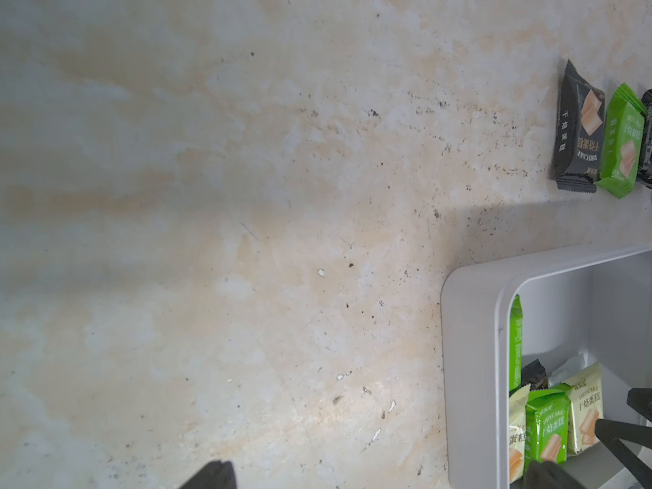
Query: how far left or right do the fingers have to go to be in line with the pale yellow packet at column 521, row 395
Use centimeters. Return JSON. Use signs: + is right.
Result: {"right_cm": 11.8}
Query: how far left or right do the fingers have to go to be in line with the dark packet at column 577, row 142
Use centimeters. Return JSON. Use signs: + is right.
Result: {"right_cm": 17.0}
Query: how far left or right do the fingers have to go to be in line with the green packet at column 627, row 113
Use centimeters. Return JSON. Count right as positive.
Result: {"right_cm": 23.4}
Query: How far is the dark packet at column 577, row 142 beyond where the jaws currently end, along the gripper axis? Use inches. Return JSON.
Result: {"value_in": 8.3}
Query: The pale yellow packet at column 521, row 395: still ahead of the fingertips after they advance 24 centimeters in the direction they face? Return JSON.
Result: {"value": false}
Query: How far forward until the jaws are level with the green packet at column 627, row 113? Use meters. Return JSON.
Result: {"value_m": 0.251}
